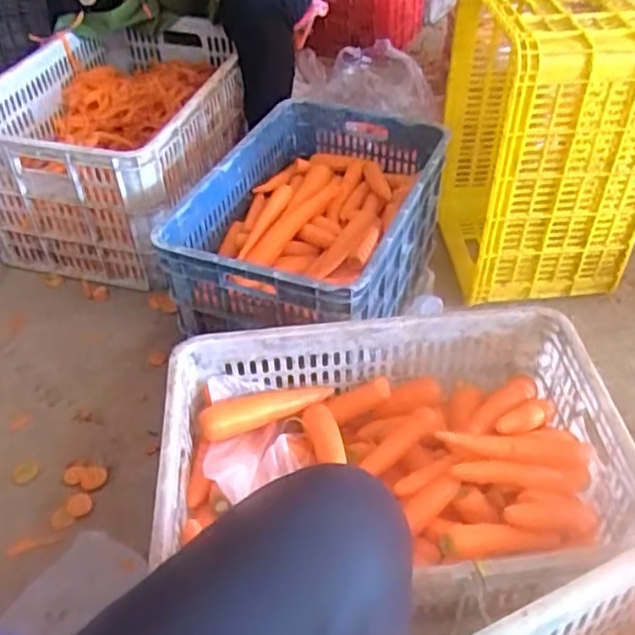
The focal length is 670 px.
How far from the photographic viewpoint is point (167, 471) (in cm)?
72.9

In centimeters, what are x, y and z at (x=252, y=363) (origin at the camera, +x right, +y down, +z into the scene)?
(-8.7, 6.1, 91.4)

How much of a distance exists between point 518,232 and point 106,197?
75.0cm

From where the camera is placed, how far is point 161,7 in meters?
1.586

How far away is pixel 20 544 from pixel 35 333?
439 mm

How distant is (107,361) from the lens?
122.5cm

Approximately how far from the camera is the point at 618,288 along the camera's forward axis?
1294 mm

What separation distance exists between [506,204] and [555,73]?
23.4 centimetres

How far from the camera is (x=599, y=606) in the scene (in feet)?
2.067

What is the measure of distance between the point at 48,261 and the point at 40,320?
0.126 metres

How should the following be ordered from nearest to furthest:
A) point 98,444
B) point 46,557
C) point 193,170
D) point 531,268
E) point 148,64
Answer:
point 46,557 < point 98,444 < point 531,268 < point 193,170 < point 148,64

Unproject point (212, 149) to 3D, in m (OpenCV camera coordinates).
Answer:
(-0.220, -0.356, 1.432)

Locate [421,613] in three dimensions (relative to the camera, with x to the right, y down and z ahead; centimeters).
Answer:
(11.0, 31.0, 70.9)

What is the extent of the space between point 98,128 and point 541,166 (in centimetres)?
95.5

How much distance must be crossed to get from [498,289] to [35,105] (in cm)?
104.0

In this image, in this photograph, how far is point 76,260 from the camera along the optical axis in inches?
53.14

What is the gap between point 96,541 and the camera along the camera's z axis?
3.230 feet

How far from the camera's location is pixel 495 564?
0.651 metres

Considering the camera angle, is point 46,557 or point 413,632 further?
point 46,557

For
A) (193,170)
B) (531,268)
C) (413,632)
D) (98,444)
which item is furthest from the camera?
(193,170)

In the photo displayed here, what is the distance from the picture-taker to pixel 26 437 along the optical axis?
44.08 inches

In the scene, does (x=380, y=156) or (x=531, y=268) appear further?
(x=380, y=156)

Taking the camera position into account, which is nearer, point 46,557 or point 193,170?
point 46,557
